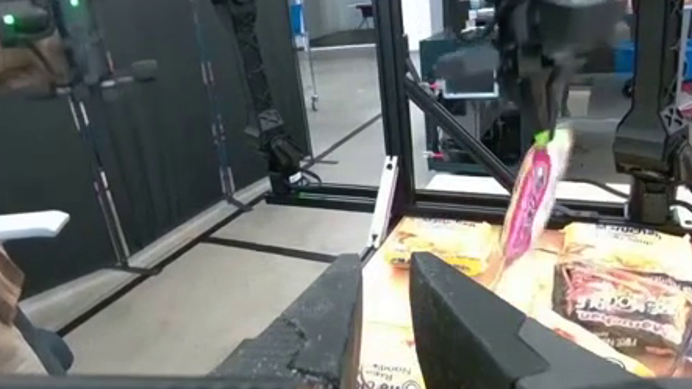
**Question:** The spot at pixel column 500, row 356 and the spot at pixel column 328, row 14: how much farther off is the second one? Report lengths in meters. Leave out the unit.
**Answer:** 4.87

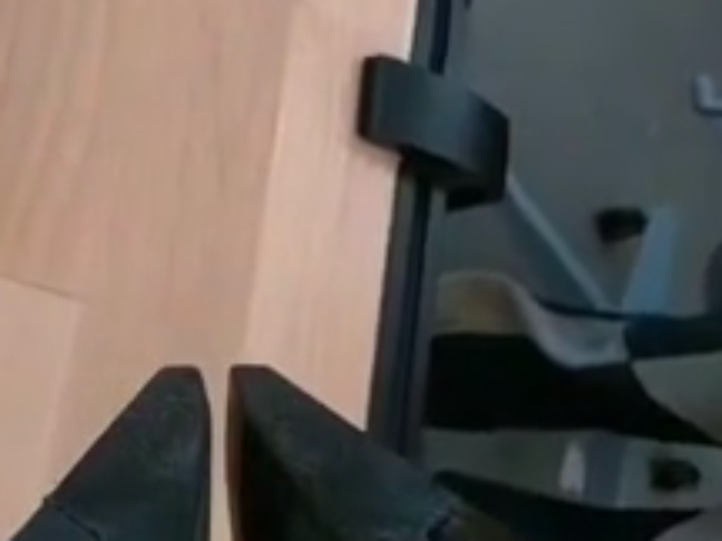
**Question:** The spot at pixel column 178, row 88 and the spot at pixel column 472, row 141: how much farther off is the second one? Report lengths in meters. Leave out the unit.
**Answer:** 0.06

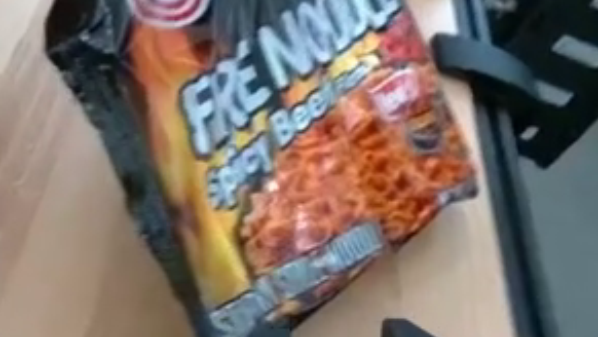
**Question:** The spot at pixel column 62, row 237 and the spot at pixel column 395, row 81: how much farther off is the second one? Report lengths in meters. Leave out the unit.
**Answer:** 0.03

